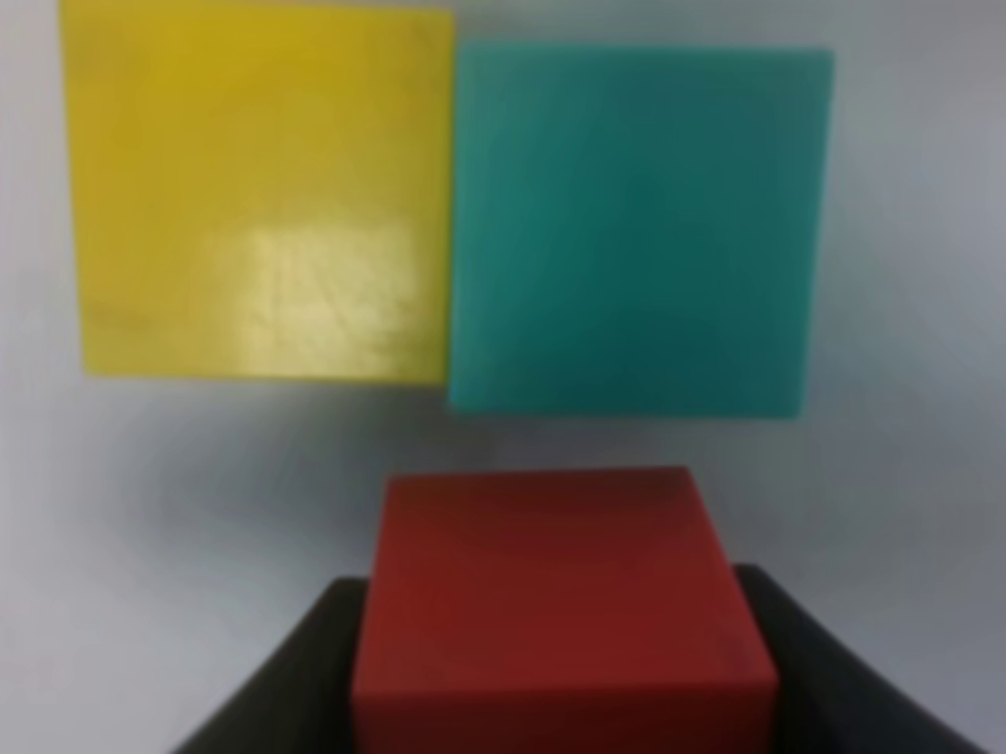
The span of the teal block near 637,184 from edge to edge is 0.036 metres.
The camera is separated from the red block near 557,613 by 0.099 metres.
